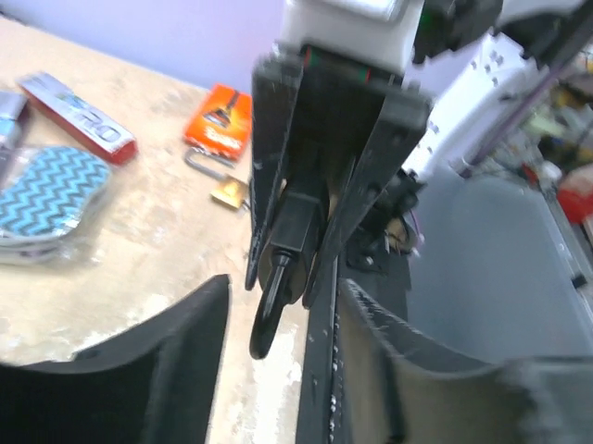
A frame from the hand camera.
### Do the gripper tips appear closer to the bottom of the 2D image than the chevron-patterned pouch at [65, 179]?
Yes.

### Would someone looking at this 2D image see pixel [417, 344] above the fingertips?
No.

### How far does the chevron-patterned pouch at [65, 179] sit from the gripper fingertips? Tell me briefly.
Right now, the chevron-patterned pouch at [65, 179] is 408 millimeters from the gripper tips.

